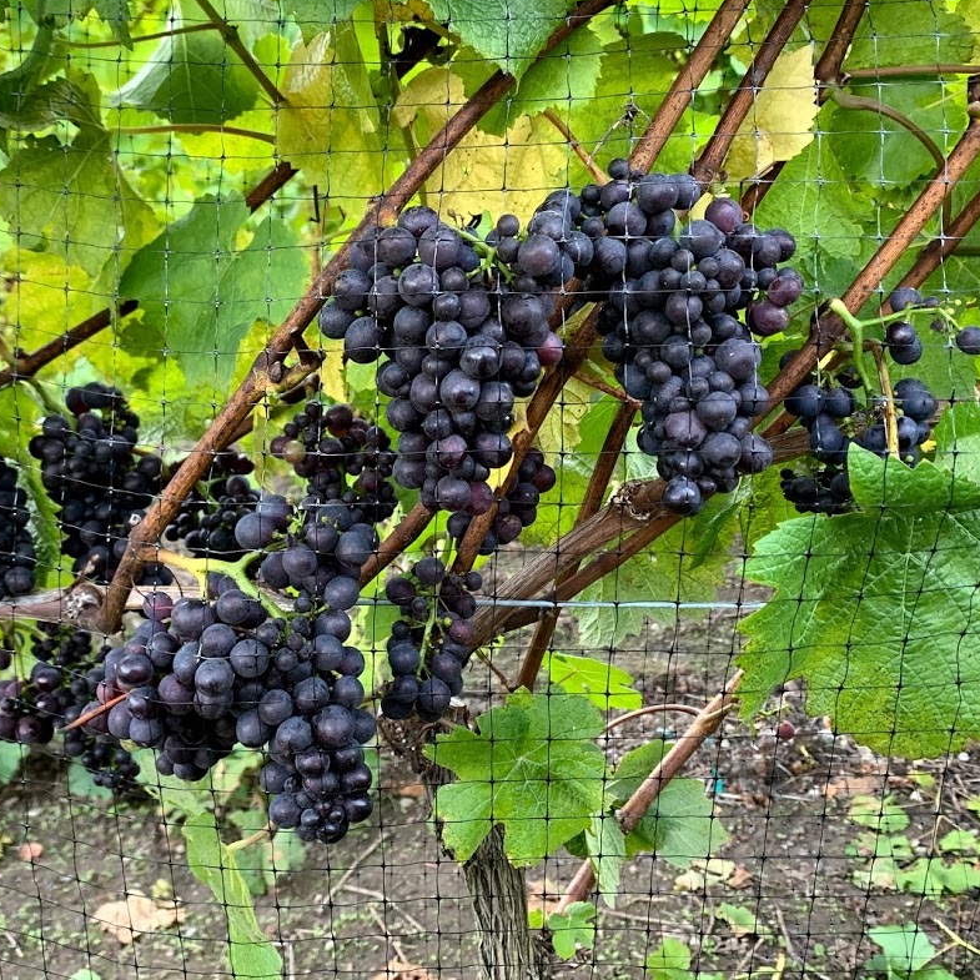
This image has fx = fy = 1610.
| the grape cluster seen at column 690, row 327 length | 4.6 inches |
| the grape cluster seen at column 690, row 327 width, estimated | 2.7 inches |
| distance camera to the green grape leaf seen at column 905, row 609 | 25.2 inches |
